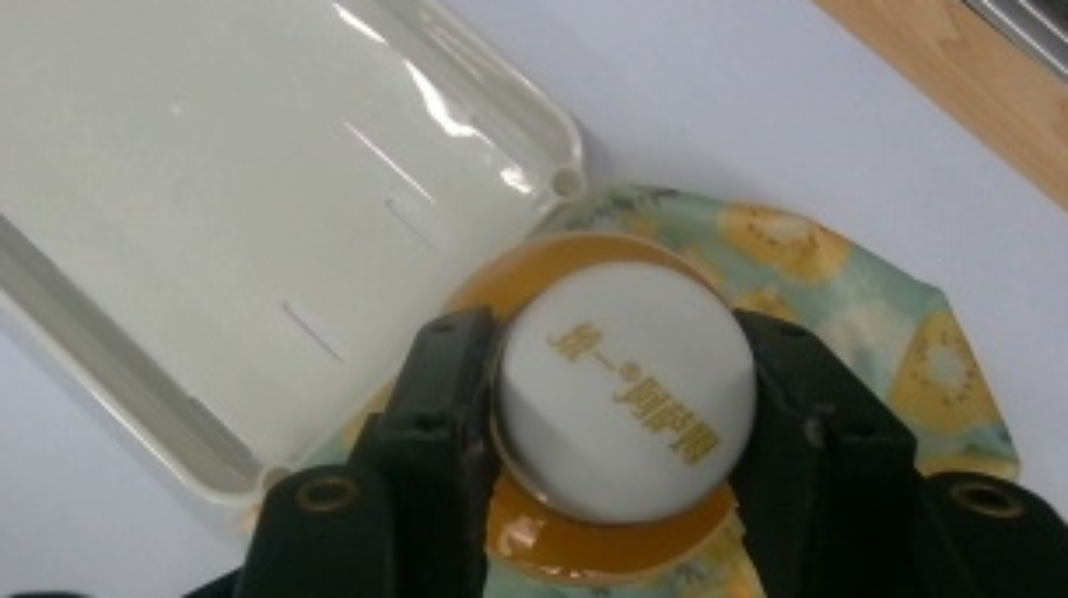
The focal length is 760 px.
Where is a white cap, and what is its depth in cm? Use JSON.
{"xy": [625, 396], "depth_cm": 9.1}
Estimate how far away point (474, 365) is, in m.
0.092
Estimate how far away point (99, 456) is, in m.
0.315
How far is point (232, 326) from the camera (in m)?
0.325
